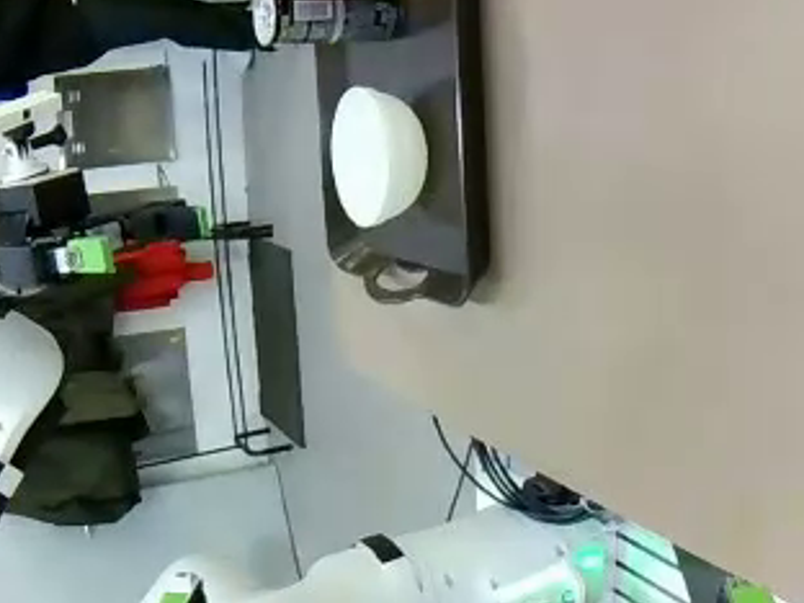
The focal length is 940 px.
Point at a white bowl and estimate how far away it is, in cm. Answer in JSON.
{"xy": [377, 143], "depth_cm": 70.7}
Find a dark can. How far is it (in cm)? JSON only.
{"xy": [320, 16], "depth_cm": 69.4}
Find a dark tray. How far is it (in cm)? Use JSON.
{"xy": [429, 253], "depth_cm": 77.2}
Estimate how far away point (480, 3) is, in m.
0.640
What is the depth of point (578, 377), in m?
0.614
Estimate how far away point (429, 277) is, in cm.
75.0
